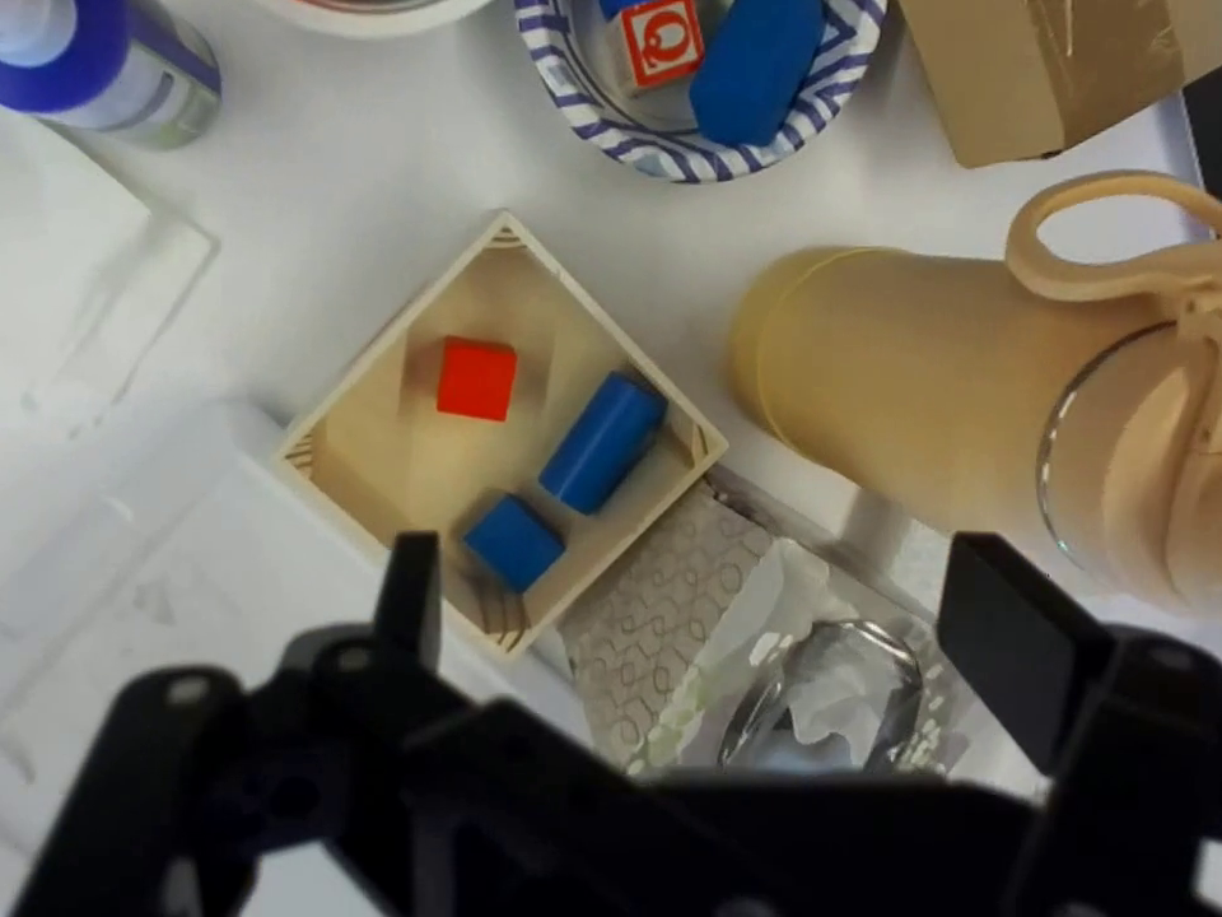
Input: Which way, left or right in the camera's view, would the orange-red cube at pixel column 476, row 377 move if kicked on the side turned toward the wrapped silver package? Answer in JSON.
Output: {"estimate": "left"}
Input: If the plastic lid drifted to the right in the image and the orange-red cube at pixel column 476, row 377 didn't move, would the two get closer horizontally? Answer in JSON.
Output: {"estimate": "yes"}
Input: In this photo, which edge of the wrapped silver package faces toward the plastic lid: left or right? Answer in JSON.
Output: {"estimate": "left"}
